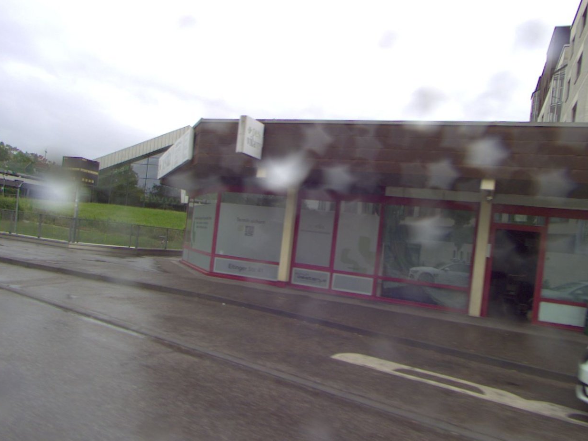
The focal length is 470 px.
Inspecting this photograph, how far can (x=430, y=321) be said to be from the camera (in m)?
9.68

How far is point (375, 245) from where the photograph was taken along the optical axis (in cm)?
1242

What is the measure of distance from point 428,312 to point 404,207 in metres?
2.82

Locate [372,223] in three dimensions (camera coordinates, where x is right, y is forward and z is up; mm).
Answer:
(2091, 12515, -76)

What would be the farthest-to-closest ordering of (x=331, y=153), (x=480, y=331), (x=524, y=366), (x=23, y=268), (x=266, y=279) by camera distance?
(x=266, y=279), (x=23, y=268), (x=331, y=153), (x=480, y=331), (x=524, y=366)

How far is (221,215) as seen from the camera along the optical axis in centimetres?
1429

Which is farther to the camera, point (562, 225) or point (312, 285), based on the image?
point (312, 285)

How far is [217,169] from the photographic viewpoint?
42.0ft

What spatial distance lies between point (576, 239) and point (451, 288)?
3002 mm

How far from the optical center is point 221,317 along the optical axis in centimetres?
819

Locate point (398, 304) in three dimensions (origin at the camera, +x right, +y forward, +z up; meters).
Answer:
(2.70, 11.99, -2.08)

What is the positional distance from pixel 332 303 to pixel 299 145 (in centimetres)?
360

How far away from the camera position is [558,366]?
6.81m

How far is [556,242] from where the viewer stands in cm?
1092

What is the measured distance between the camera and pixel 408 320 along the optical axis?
941cm

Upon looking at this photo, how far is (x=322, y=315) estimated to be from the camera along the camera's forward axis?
8.93m

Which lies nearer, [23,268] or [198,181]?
[23,268]

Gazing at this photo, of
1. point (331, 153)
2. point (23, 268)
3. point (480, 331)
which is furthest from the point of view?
point (23, 268)

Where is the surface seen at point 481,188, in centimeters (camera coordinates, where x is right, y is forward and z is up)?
(373, 933, 62)

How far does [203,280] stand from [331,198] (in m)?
4.06

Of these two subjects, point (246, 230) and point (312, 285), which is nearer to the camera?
point (312, 285)

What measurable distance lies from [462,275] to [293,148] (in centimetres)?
516

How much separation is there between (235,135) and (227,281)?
13.1 ft
